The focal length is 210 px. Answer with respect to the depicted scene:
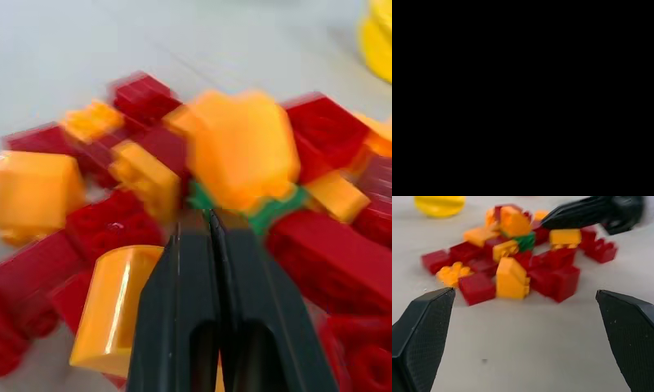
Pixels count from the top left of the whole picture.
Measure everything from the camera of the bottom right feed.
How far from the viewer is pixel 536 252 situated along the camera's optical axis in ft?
0.95

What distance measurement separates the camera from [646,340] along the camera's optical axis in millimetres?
70

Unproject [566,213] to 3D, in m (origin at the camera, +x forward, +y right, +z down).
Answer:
(0.218, 0.046, -0.085)

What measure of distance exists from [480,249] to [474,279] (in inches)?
2.41

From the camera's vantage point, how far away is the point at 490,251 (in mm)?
248

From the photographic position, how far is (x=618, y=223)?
0.722 ft

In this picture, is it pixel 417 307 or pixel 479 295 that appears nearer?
pixel 417 307

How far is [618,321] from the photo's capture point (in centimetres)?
8.6

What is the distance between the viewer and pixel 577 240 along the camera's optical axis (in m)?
0.23

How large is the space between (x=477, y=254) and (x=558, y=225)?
10.1 cm

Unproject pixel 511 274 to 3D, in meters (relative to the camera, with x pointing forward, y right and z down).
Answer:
(0.204, -0.011, -0.019)

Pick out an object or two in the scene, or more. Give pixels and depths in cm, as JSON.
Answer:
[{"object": "orange brick", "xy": [513, 222], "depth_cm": 25.0}, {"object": "green block", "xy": [525, 241], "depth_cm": 26.2}]

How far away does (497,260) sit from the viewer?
0.24 meters

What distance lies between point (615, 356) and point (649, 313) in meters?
0.02

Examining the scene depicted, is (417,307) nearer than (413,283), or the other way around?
(417,307)

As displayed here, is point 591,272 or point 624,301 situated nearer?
point 624,301

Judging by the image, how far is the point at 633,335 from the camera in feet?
0.25

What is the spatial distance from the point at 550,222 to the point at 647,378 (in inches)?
7.36
